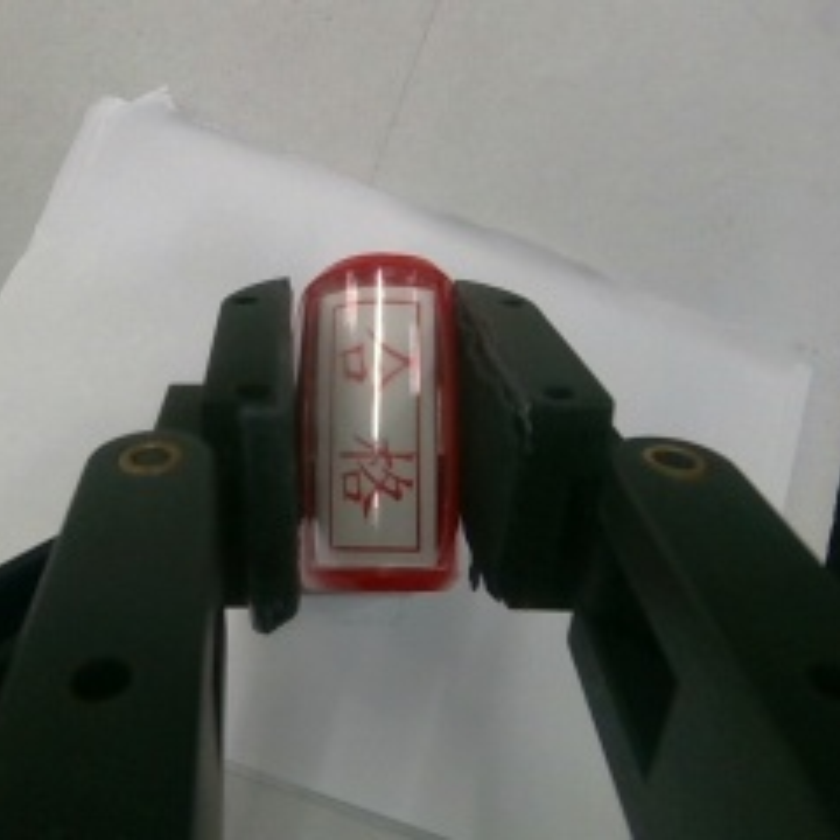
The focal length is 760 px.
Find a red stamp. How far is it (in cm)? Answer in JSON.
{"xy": [376, 428], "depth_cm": 10.3}
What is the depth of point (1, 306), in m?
0.136
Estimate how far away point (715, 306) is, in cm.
15.3
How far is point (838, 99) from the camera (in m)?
0.166
